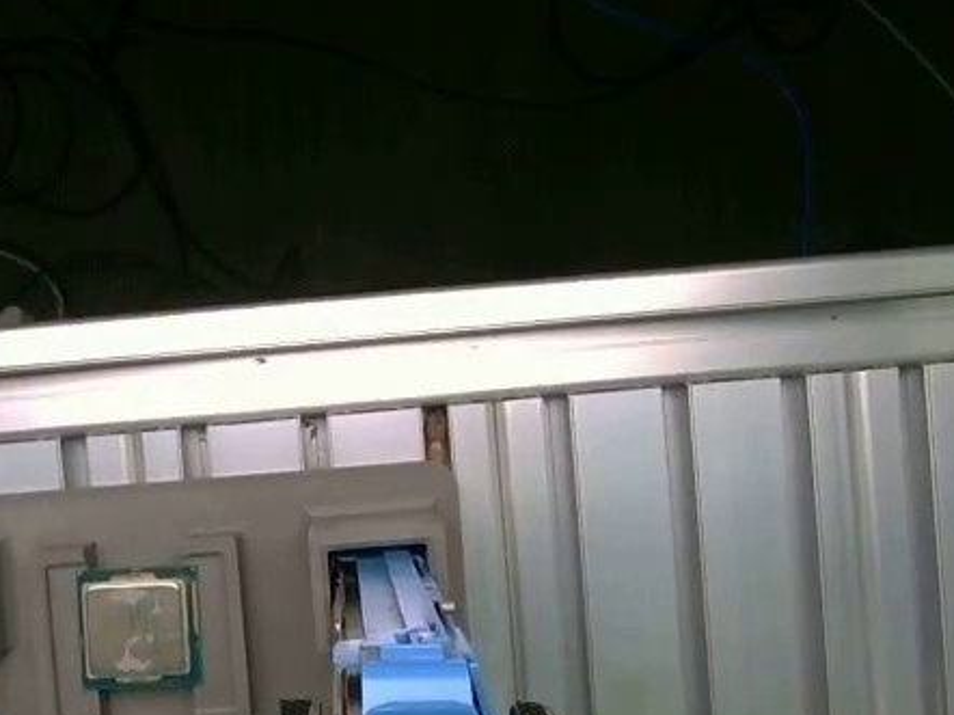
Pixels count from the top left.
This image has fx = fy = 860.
1. Should a centred tool travel away from or towards the left side of the frame to grab the CPU?
towards
2. To push the CPU off the nearer of the photo's left and right edges, which side of it do I poke, right or left?
right
